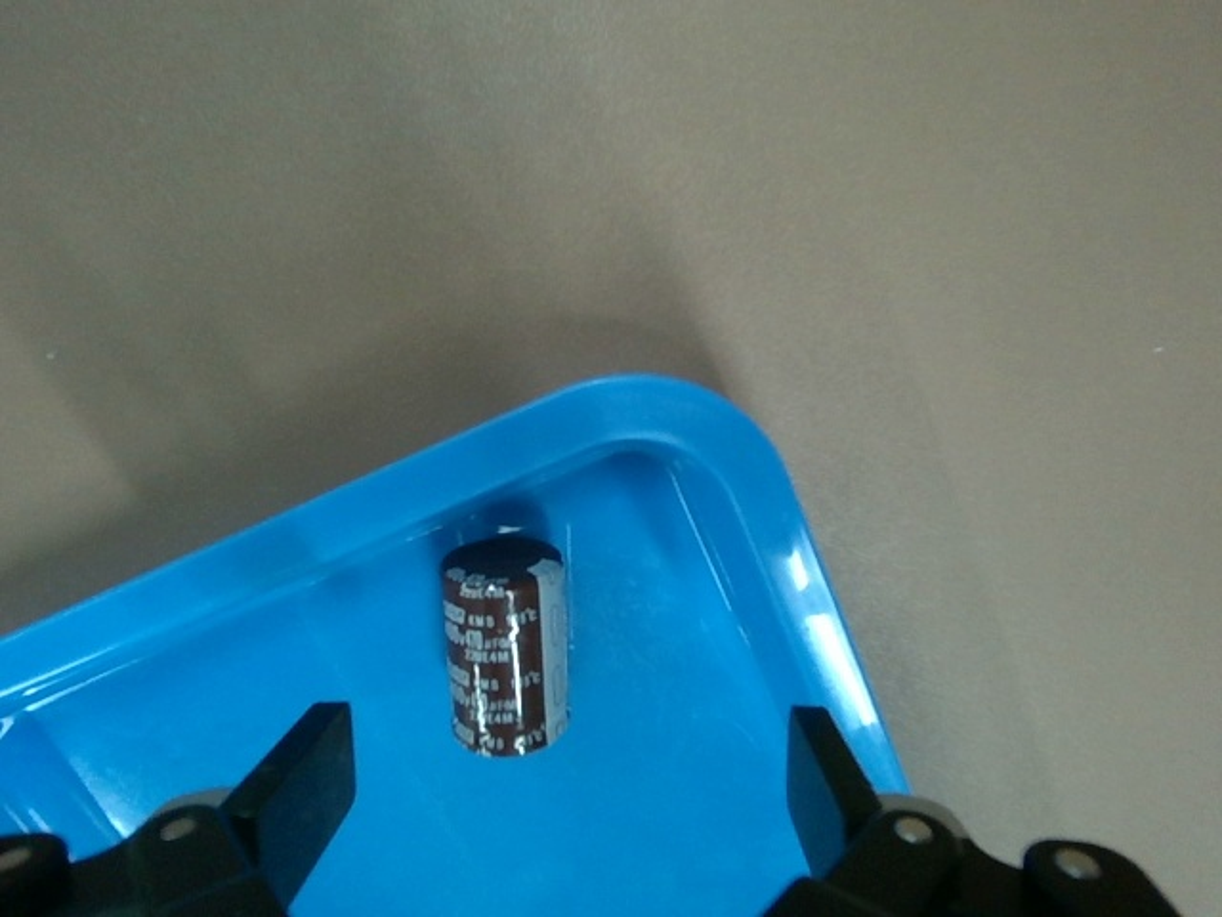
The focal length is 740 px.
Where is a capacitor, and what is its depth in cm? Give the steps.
Pixel: (506, 648)
Edge pixels: (500, 536), (514, 755)
Size in the image = √((514 − 500)² + (755 − 536)²) = 219 px
Physical size ≈ 5.3 cm
Depth = focal length × physical size / size in the image = 740 × 5.3 / 219 = 17.9 cm
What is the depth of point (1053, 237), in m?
0.17
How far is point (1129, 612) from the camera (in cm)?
20.3
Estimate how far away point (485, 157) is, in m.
0.17
